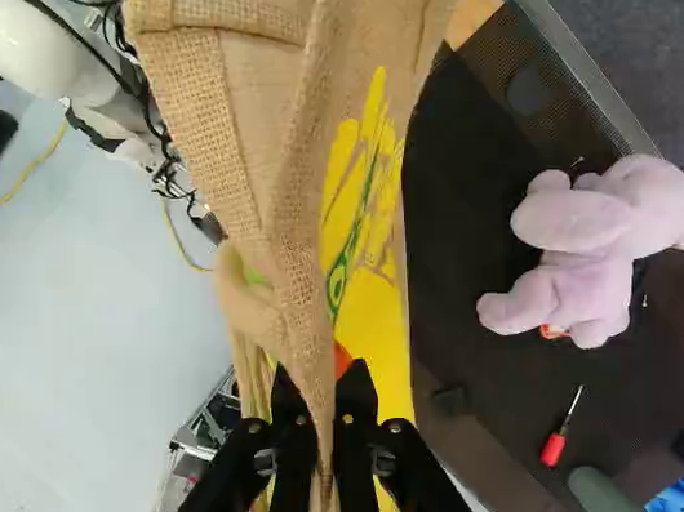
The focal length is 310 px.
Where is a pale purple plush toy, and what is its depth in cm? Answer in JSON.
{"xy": [634, 212], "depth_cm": 36.2}
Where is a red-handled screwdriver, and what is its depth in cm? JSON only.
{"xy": [553, 448], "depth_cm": 61.0}
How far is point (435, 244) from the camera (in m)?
0.56
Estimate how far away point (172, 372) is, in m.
1.34
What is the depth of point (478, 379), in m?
0.61
